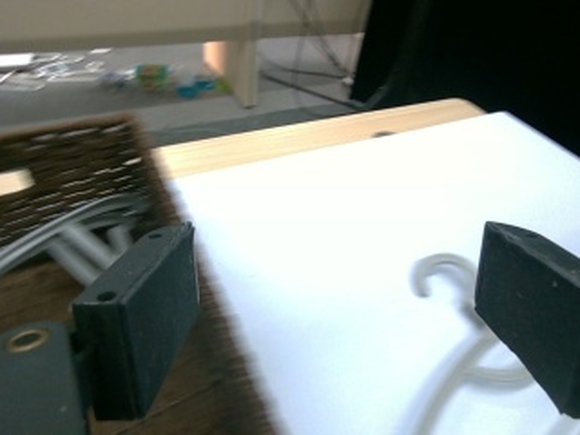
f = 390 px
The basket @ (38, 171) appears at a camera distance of 30 centimeters.
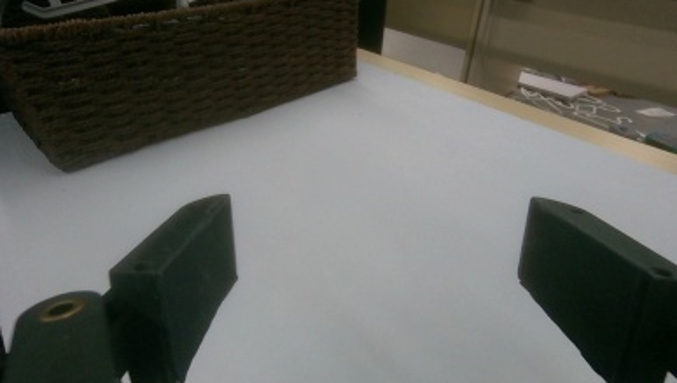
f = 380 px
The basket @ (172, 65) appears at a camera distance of 36 centimeters.
